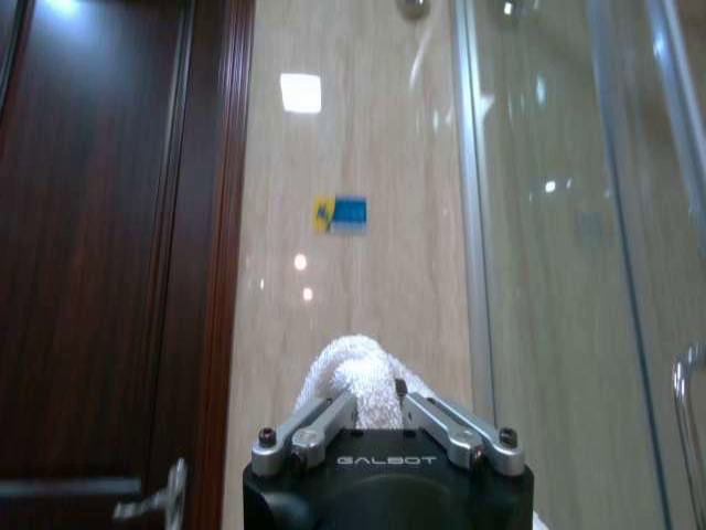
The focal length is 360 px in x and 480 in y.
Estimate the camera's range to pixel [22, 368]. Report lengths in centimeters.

Close to 82.9 cm.

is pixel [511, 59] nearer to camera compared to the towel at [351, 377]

Nope.

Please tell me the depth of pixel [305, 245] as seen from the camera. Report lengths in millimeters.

The depth is 816 mm.

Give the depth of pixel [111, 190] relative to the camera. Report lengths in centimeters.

It's about 87.2 cm away.

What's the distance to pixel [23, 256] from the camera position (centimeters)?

The depth is 84.5 cm.

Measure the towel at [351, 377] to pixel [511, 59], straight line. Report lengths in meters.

Just about 0.912 m.

